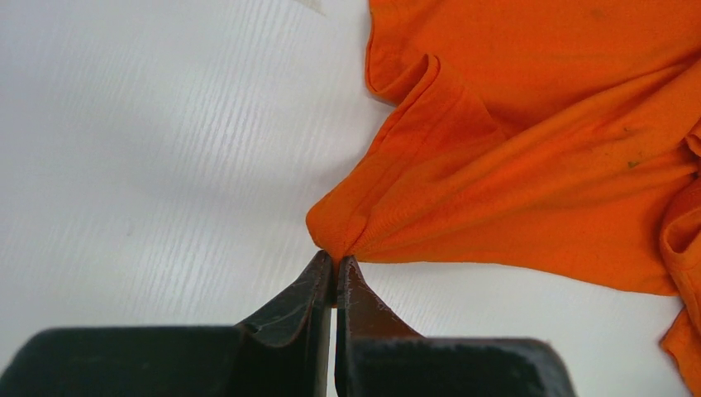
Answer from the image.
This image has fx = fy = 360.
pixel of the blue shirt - Not in view
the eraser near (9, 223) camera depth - No eraser in this image
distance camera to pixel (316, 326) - 8.0cm
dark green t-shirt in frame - 0
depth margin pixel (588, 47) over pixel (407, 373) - 20.4cm
